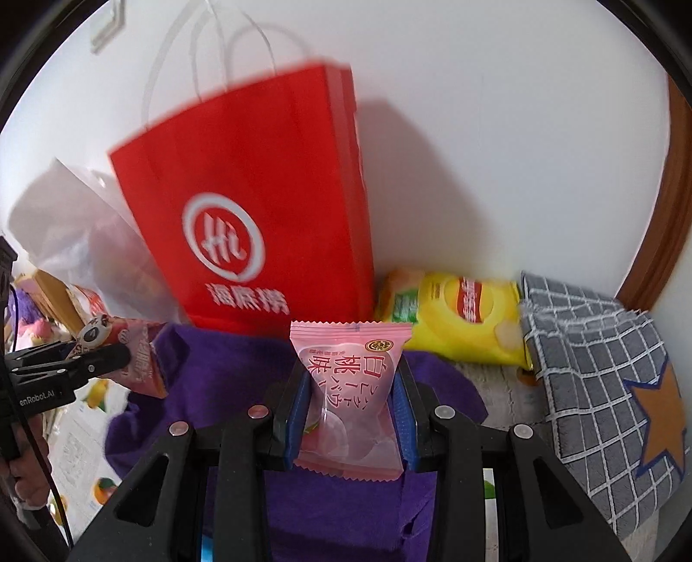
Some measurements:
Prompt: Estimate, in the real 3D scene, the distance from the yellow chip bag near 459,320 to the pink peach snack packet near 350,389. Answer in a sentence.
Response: A straight line from the yellow chip bag near 459,320 to the pink peach snack packet near 350,389 would be 196 millimetres long.

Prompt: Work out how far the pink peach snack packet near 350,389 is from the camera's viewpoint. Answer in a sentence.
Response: The distance from the camera to the pink peach snack packet near 350,389 is 97 millimetres.

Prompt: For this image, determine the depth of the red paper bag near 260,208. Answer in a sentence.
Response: The estimated depth of the red paper bag near 260,208 from the camera is 173 millimetres.

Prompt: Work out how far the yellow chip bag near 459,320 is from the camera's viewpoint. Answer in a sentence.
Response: The yellow chip bag near 459,320 lies at roughly 259 millimetres from the camera.

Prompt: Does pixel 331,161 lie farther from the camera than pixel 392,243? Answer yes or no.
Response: No

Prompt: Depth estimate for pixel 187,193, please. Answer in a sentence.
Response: The camera sees pixel 187,193 at a depth of 173 millimetres.

